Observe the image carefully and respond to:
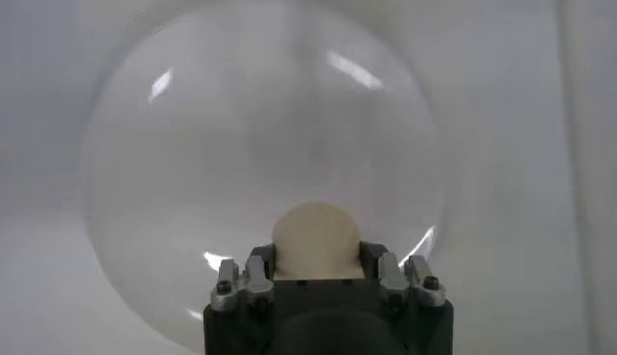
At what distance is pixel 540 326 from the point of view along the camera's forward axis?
0.32 m

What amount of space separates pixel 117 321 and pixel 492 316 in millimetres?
358

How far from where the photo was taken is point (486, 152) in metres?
0.32

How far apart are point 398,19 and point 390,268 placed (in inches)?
10.34

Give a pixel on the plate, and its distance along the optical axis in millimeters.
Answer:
(194, 194), 288 millimeters

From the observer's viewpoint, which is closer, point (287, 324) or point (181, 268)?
point (287, 324)

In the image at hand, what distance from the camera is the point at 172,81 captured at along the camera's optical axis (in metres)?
0.28

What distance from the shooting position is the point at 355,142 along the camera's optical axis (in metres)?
0.30

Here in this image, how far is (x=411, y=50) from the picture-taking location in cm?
32.0

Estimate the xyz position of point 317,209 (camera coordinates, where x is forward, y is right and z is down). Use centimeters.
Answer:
(23.2, 0.5, 1.9)

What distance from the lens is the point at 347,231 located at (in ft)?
0.75

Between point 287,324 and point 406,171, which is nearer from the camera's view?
point 287,324

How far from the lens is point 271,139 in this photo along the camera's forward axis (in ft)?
0.98

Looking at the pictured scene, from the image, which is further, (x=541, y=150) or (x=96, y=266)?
(x=541, y=150)

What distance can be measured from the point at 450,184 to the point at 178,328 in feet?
0.95

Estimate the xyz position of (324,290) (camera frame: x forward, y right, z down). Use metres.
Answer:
(0.156, 0.007, 0.053)

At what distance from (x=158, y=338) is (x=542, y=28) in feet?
1.62

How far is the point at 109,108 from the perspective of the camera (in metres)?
0.27
